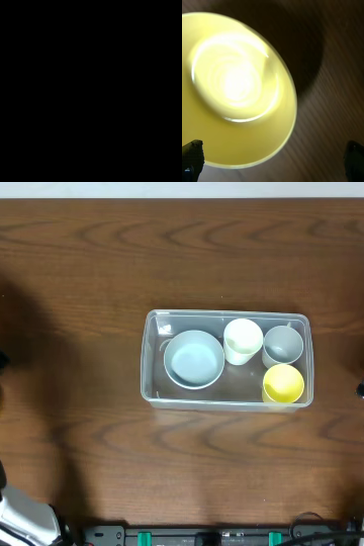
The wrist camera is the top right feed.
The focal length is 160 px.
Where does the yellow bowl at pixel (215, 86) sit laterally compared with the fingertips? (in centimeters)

It comes to 5.3 cm left.

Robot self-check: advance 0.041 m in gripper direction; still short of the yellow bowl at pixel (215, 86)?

yes

